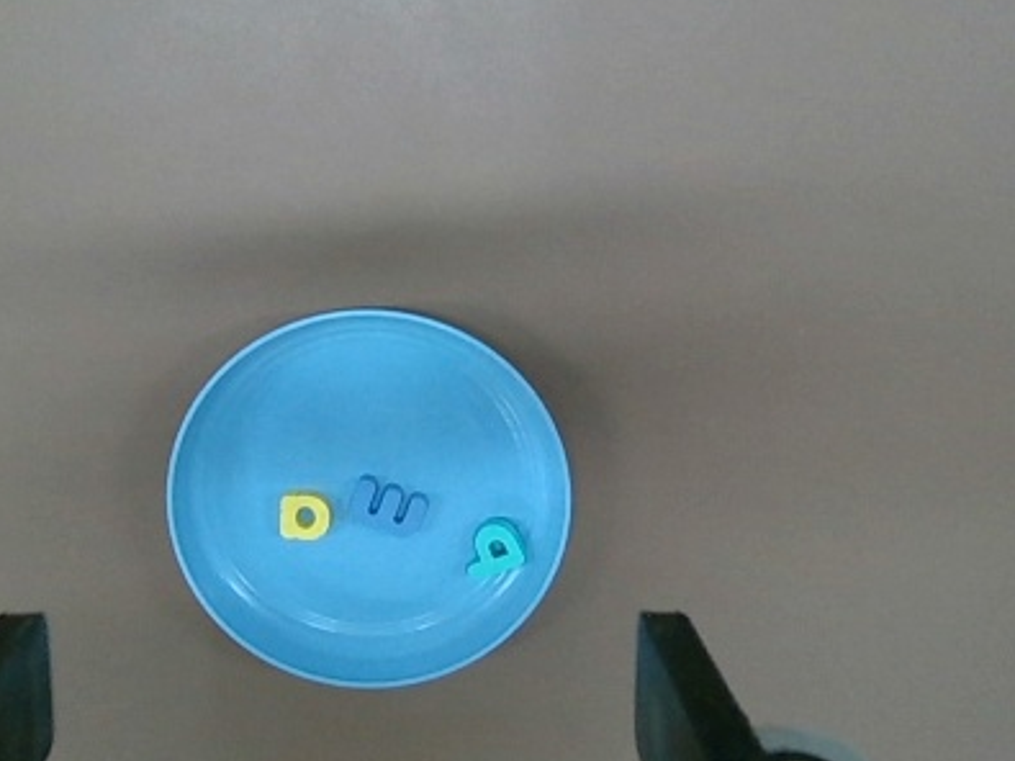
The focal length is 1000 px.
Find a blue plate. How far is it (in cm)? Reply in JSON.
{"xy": [368, 489], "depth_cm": 50.7}
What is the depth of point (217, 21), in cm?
47.5
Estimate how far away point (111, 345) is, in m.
0.50
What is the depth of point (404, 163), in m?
0.49
